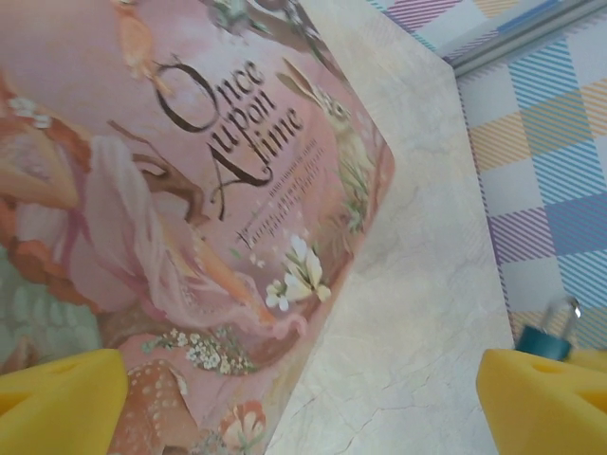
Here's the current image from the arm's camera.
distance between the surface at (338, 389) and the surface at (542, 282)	52 centimeters
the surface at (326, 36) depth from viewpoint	38 centimeters
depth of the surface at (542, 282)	64 centimeters
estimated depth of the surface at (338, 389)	29 centimeters
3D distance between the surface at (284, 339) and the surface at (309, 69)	14 centimeters
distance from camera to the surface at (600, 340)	58 centimeters
